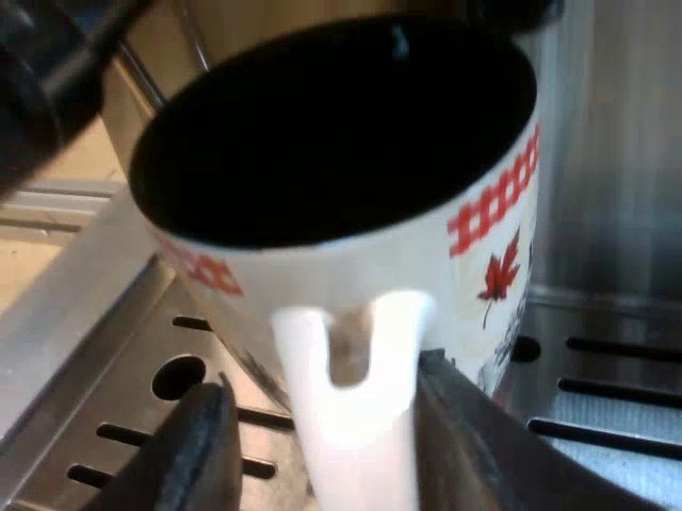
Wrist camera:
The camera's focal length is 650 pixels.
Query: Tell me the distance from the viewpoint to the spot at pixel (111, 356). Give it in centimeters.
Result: approximately 25.4 cm
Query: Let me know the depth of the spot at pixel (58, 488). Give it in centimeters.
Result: approximately 20.8 cm
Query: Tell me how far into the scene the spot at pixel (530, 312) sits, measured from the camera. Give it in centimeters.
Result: approximately 22.8 cm
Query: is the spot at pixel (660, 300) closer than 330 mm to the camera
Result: yes
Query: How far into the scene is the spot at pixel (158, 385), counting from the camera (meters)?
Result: approximately 0.234 m
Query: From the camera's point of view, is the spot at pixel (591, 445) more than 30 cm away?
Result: no
